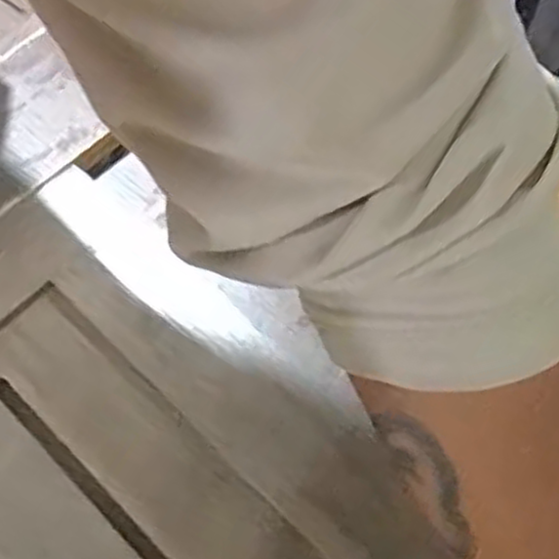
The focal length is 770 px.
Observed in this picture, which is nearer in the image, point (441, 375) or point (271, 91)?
point (271, 91)

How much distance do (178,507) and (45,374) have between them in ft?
0.327

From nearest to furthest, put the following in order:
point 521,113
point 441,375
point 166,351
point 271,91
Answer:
1. point 271,91
2. point 521,113
3. point 441,375
4. point 166,351

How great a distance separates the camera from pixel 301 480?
377 millimetres

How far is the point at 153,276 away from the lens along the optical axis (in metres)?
0.432

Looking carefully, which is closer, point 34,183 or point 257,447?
point 257,447

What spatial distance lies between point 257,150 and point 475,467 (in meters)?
0.121

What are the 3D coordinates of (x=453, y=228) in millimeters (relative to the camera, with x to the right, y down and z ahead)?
(37, -11, 160)

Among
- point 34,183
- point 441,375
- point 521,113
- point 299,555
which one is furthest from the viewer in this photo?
point 34,183

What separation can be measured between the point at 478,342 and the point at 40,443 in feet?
0.916

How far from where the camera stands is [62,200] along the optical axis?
44.5cm

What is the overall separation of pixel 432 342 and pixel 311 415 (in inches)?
7.94

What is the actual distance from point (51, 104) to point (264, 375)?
8.52 inches

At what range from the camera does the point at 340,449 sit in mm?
381

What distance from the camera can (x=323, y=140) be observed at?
0.479ft

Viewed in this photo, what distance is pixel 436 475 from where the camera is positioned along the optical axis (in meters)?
0.230

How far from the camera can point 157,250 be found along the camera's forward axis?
1.453 ft

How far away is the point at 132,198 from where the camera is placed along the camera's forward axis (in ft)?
1.495

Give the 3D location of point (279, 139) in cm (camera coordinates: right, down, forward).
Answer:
(0.0, -2.7, 14.7)

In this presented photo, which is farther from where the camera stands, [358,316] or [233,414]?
[233,414]

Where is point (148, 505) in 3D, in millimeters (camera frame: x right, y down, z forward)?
(-61, 107, 383)

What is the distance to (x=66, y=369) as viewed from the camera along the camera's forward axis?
414 millimetres

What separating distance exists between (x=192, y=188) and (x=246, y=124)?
0.082 ft
